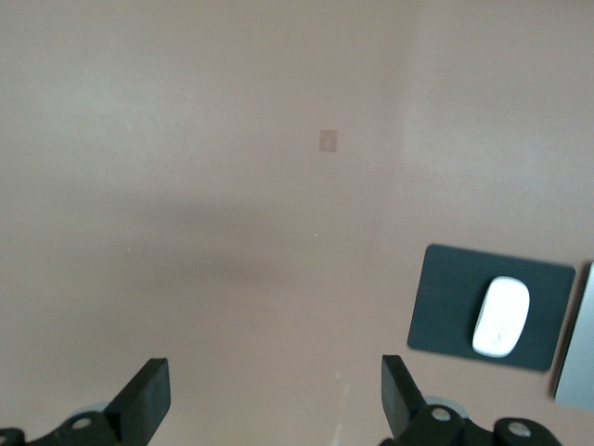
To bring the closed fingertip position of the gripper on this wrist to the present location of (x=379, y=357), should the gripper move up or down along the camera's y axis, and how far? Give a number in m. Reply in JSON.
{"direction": "down", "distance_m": 0.134}

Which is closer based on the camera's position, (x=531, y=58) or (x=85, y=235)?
(x=531, y=58)

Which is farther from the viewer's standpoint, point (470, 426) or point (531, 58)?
point (531, 58)

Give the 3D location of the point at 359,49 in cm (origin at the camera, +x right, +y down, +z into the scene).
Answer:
(8.2, -24.2, 48.9)

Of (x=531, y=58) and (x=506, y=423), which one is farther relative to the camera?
(x=531, y=58)

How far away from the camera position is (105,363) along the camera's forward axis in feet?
1.917

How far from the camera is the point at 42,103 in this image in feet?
1.770

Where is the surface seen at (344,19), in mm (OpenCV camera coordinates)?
(61, -281, 486)

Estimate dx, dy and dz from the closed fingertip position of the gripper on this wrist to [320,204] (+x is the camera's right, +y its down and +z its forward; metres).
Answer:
(0.040, -0.094, 0.357)

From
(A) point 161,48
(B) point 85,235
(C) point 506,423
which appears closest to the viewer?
(C) point 506,423

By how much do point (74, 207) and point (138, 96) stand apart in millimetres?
200

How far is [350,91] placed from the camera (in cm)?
49.7

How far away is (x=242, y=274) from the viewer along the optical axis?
54.4 cm

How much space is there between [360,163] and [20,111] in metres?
0.520

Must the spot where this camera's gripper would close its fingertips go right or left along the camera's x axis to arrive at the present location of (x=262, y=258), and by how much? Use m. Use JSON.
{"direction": "left", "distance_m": 0.046}

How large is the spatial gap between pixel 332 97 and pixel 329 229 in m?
0.185

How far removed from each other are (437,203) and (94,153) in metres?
0.514

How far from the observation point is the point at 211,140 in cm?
52.3

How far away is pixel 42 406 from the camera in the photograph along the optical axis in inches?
23.83

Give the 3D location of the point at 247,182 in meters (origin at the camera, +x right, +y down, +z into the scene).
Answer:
(-0.077, -0.065, 0.526)

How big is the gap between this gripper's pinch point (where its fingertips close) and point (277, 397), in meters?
0.450

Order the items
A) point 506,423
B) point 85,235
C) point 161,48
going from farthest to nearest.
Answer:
point 85,235 → point 161,48 → point 506,423

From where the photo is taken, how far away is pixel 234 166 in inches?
20.68

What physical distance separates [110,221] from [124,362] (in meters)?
0.231

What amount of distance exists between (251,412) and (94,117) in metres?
0.515

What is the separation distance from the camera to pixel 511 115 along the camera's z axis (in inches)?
18.97

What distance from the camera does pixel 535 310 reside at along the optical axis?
51.3 centimetres
